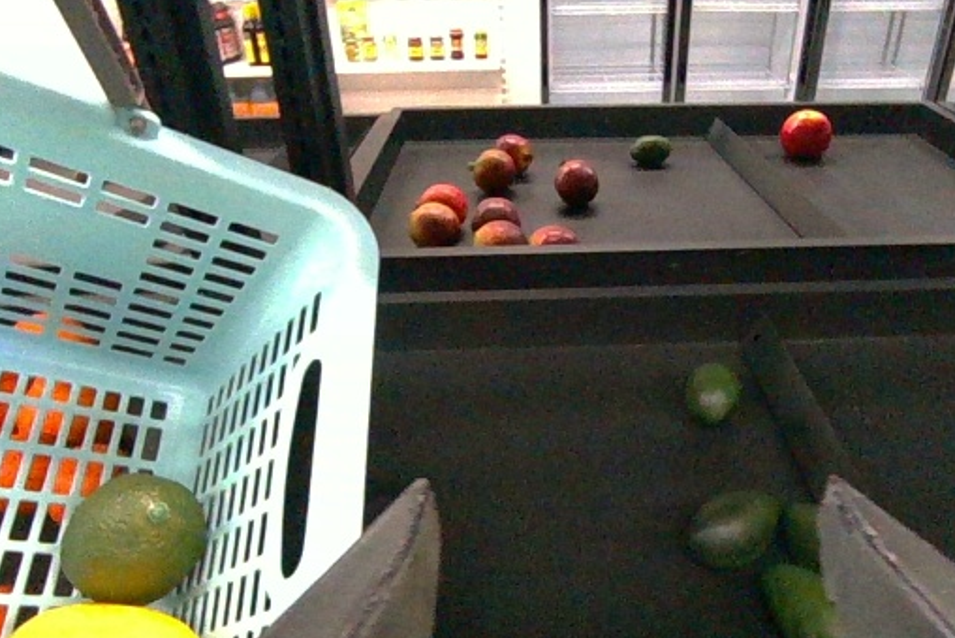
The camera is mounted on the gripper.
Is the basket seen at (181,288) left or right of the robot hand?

left

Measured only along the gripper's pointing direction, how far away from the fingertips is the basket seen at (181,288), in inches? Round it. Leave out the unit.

13

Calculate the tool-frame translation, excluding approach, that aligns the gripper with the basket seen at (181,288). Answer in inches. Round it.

left 9; down 5

